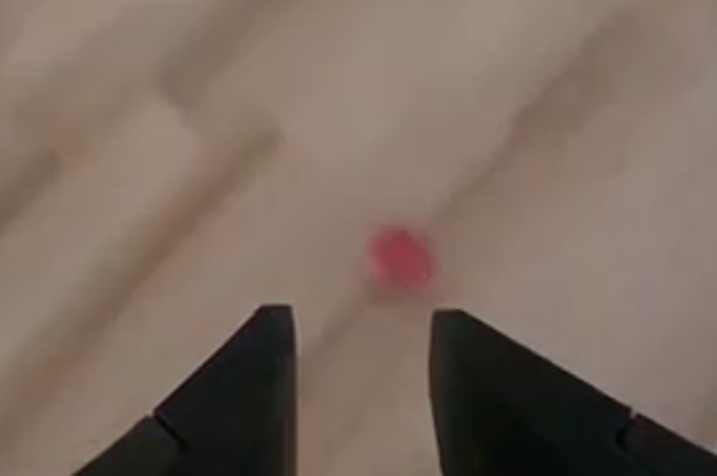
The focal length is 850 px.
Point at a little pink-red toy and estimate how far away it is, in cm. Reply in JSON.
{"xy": [399, 260], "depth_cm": 35.2}
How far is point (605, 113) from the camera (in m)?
0.35
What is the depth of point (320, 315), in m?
0.35
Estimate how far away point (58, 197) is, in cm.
38.5
